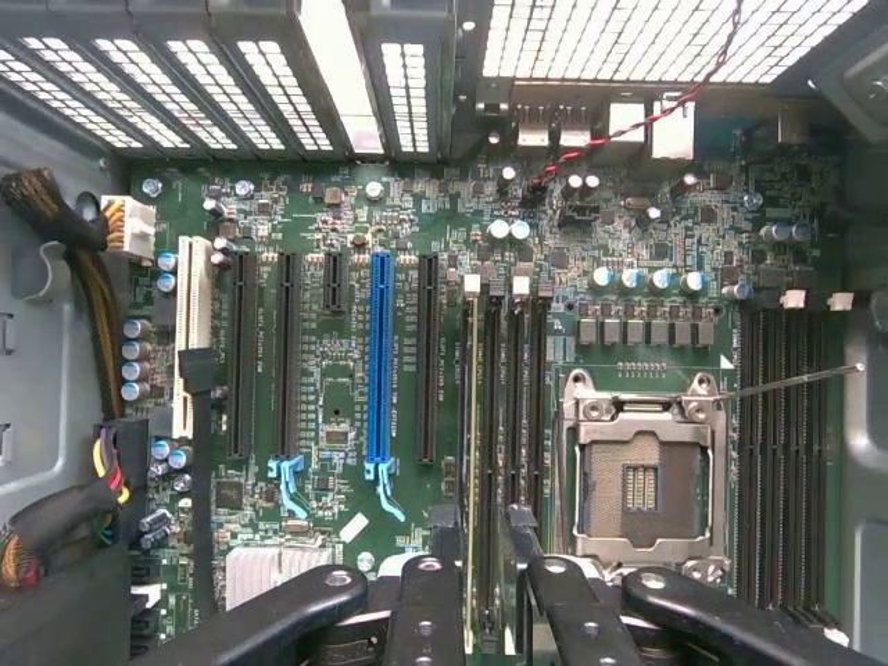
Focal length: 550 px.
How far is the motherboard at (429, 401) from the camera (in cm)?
24.6
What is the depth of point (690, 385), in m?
0.244
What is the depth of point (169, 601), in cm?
24.2
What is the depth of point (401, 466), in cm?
24.3
